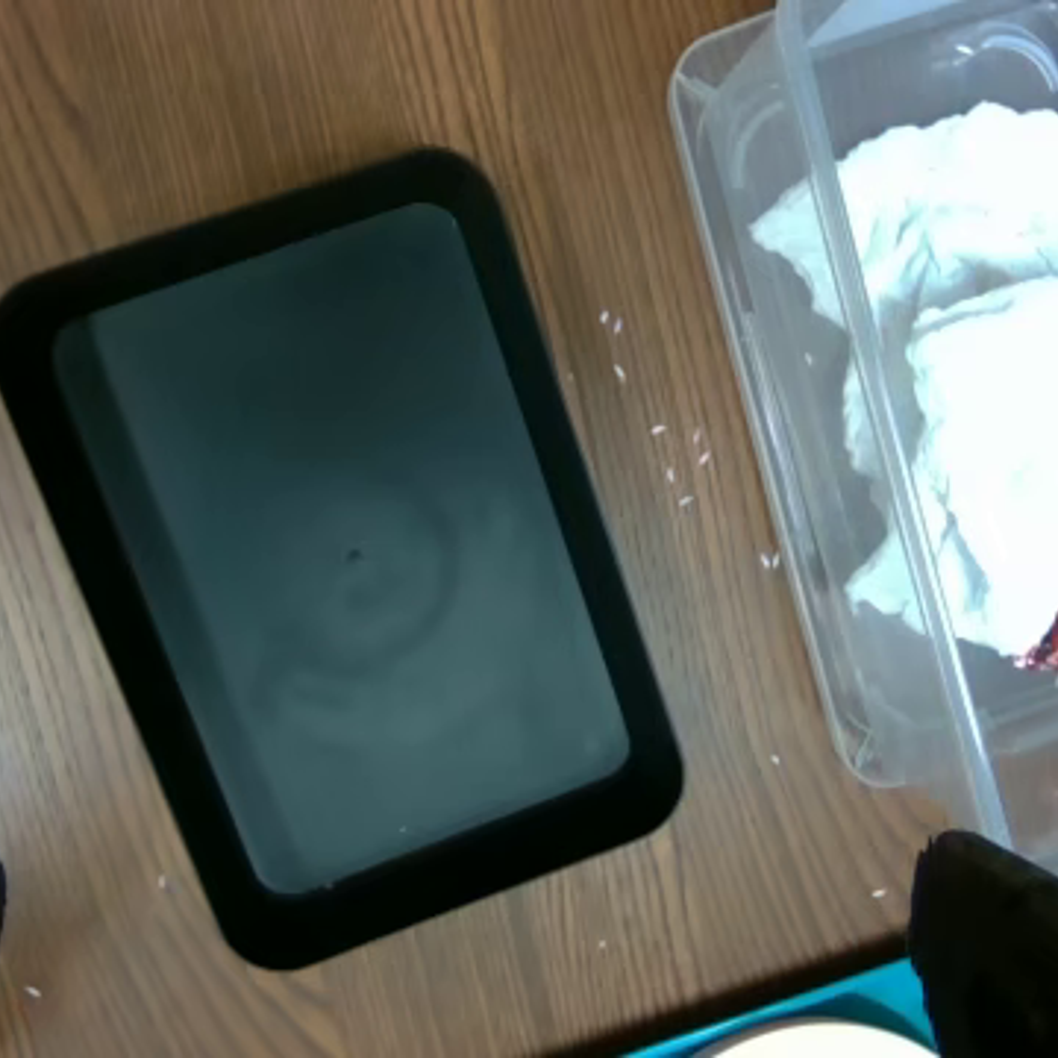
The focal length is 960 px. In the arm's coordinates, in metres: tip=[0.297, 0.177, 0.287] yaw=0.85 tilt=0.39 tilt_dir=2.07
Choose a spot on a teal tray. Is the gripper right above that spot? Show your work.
Teal tray: pixel (874, 997)
Where the gripper would land: (355, 548)
Gap right in the picture ≈ 0.233 m
Gap up in the picture ≈ -0.204 m
Picture right, in the arm's axes = (cos(yaw), sin(yaw)) = (cos(0.85), sin(0.85)) = (0.660, 0.751)
Picture up, in the arm's axes = (-sin(yaw), cos(yaw)) = (-0.751, 0.660)
Move = gap right * picture right + gap up * picture up = 0.233 * (0.660, 0.751) + (-0.204) * (-0.751, 0.660) = (0.307, 0.040) m
New position = tip + move = (0.297, 0.177) + (0.307, 0.040) = (0.604, 0.217) m
Length of the move = sqrt(0.307^2 + 0.040^2) = 0.310 m
Lined up (within 0.02 m)? 0.310 >= 0.02, so no
